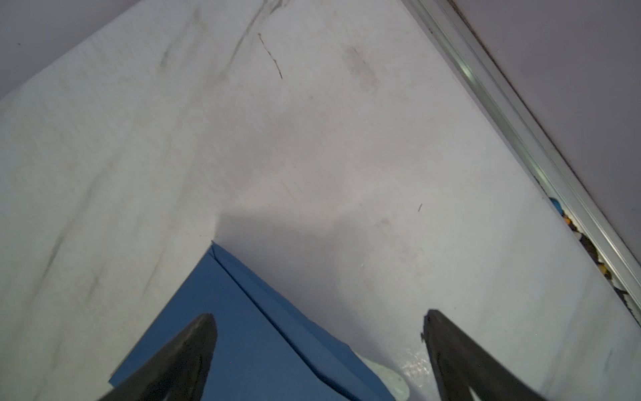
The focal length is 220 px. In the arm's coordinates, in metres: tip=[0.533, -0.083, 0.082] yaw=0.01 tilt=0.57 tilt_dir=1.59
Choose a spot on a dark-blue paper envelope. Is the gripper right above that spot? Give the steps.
Dark-blue paper envelope: pixel (242, 329)
Spot straight below the gripper: (318, 283)
Gap right in the picture ~ -0.052 m
Gap up in the picture ~ -0.029 m
Picture right, in the arm's axes = (cos(yaw), sin(yaw)) = (cos(0.01), sin(0.01)) = (1.000, 0.010)
Picture up, in the arm's axes = (-sin(yaw), cos(yaw)) = (-0.010, 1.000)
Move = gap right * picture right + gap up * picture up = -0.052 * (1.000, 0.010) + (-0.029) * (-0.010, 1.000) = (-0.052, -0.030) m
New position = tip + move = (0.533, -0.083) + (-0.052, -0.030) = (0.481, -0.113) m
Distance to move = sqrt((-0.052)**2 + (-0.030)**2) = 0.060 m
Lined up (within 0.02 m)? 0.060 >= 0.02, so no
